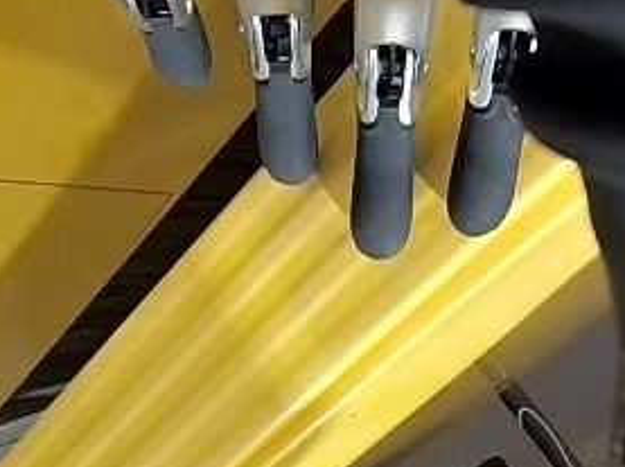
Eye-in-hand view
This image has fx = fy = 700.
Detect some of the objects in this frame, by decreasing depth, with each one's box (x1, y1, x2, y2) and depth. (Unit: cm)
- black plastic part: [144, 16, 212, 88], 14.0 cm
- black plastic part: [255, 70, 318, 185], 13.8 cm
- black plastic part: [350, 106, 415, 259], 12.8 cm
- black plastic part: [447, 92, 523, 237], 12.2 cm

